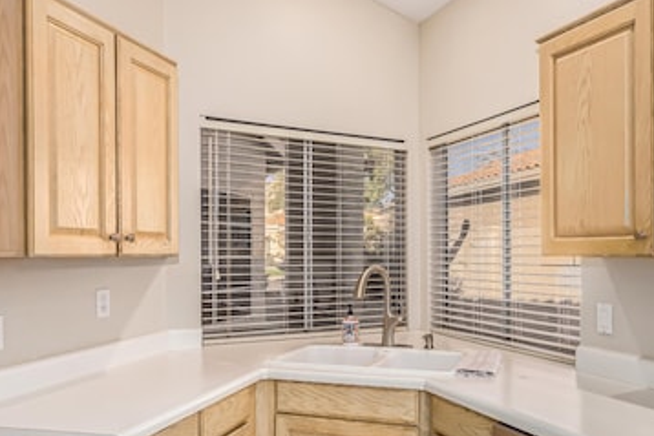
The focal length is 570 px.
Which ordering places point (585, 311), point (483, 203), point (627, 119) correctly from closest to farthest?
point (627, 119) → point (585, 311) → point (483, 203)

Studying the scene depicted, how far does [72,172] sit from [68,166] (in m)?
0.02

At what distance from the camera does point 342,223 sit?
327cm

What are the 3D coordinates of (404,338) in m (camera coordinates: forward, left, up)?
(3.15, -0.45, -0.69)

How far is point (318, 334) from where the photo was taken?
315cm

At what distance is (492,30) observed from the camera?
9.05 feet

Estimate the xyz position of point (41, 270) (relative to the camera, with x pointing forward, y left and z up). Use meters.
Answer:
(2.19, 1.01, -0.20)

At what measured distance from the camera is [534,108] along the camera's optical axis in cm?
246

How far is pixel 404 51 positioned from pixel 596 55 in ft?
6.06

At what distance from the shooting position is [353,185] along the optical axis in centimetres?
330

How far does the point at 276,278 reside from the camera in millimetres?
3102

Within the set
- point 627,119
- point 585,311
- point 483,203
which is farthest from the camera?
point 483,203

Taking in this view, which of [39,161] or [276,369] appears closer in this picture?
[39,161]

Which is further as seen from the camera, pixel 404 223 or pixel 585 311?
pixel 404 223

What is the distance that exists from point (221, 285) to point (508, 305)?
146 cm

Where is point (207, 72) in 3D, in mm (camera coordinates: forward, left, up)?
(3025, 582, 728)

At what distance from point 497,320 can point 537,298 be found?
335mm

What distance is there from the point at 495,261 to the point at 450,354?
57cm

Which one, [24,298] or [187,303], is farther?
[187,303]

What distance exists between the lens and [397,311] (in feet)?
10.9

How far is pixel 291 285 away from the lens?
10.3 ft

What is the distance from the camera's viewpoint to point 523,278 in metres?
2.56

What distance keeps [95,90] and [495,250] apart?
188cm
